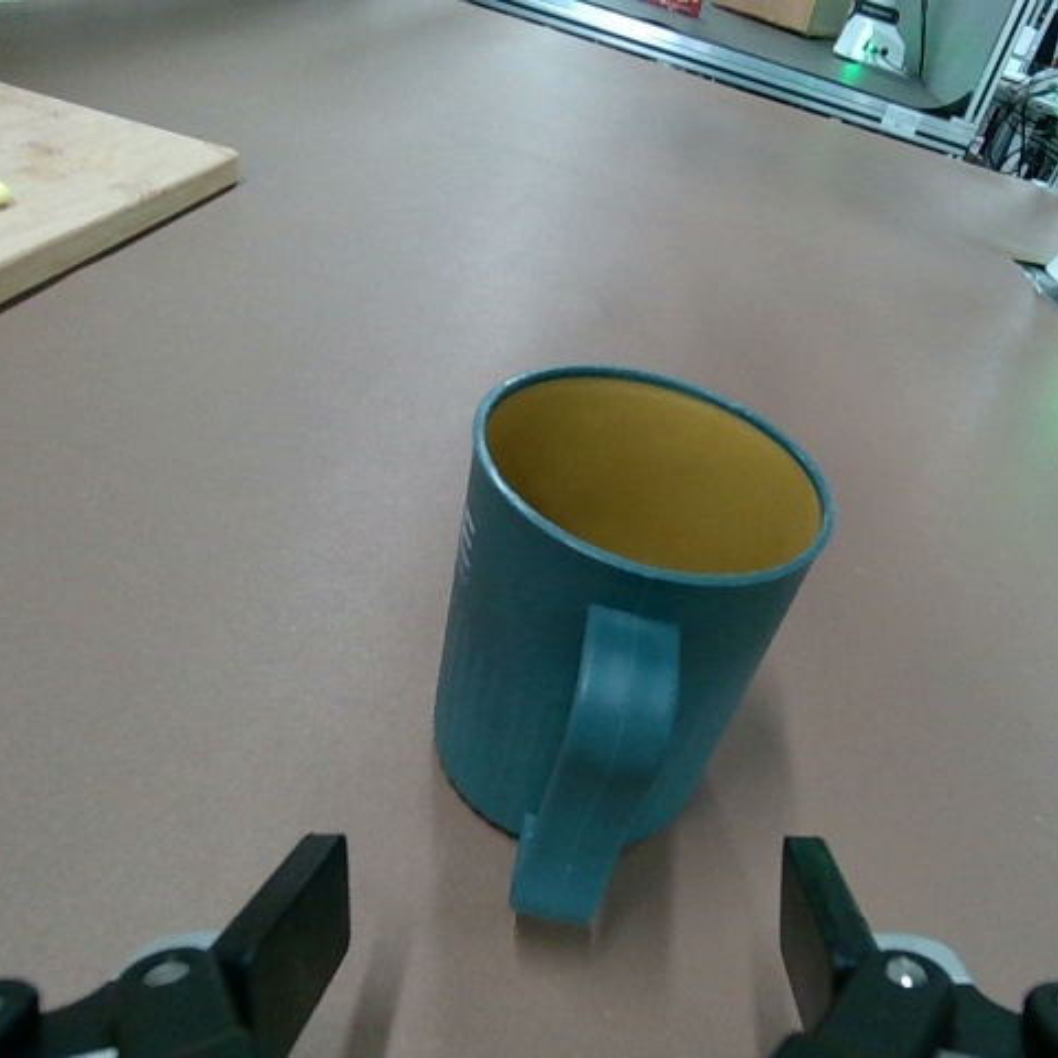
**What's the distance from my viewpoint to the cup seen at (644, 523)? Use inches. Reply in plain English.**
Along the camera's viewing axis, the cup seen at (644, 523) is 9.1 inches out.

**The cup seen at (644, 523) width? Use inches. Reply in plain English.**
To fit around the cup seen at (644, 523), the fingers should spread 2.7 inches.

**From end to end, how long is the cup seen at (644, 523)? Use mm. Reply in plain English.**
Tip to tip, the cup seen at (644, 523) measures about 116 millimetres.

